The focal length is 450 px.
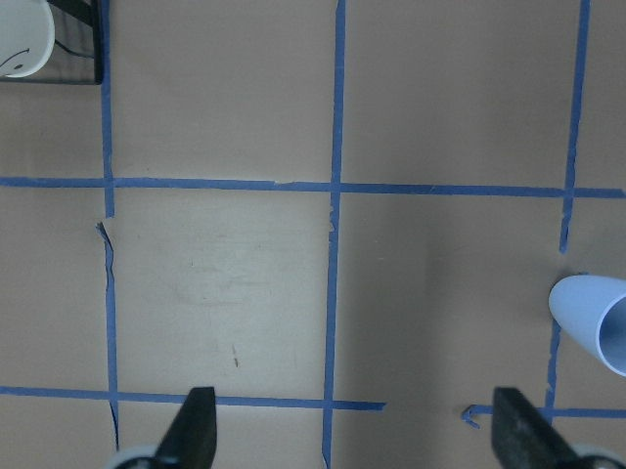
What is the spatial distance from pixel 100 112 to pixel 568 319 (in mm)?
510

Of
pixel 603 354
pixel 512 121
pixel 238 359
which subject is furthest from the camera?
pixel 238 359

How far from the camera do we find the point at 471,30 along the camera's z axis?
0.453 meters

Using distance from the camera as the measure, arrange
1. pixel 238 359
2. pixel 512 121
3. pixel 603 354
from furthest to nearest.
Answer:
1. pixel 238 359
2. pixel 512 121
3. pixel 603 354

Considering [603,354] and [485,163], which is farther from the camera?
[485,163]

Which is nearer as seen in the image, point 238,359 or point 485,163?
point 485,163

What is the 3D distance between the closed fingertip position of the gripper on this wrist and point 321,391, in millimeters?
357

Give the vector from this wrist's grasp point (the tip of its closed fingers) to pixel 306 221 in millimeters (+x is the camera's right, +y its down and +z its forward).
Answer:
(-22, -73, 319)

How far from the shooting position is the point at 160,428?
510 mm

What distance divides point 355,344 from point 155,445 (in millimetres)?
255

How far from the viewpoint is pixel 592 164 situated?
46.4 cm

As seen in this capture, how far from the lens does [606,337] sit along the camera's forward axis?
0.436m

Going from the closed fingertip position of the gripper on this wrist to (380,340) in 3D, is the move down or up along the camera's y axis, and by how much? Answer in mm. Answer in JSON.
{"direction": "down", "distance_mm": 55}

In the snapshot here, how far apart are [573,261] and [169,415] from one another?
46.9 cm

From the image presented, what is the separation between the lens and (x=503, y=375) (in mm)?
491

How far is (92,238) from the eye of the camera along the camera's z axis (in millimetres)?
488

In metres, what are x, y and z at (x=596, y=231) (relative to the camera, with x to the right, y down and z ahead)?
(0.292, -0.005, 0.471)

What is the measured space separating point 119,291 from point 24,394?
0.545 feet

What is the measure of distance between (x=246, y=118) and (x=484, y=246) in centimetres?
28.2

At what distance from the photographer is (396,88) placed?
1.513ft

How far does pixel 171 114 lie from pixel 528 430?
44.4cm

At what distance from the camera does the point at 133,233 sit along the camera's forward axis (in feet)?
1.594

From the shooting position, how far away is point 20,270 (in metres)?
0.494

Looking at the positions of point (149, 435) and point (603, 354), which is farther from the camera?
point (149, 435)

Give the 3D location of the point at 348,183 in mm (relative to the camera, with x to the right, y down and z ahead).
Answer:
(34, -56, 473)

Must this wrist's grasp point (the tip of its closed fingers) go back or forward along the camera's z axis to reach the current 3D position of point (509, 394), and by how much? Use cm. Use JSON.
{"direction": "back", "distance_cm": 2.3}

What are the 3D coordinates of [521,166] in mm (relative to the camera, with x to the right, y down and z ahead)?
(212, -72, 466)
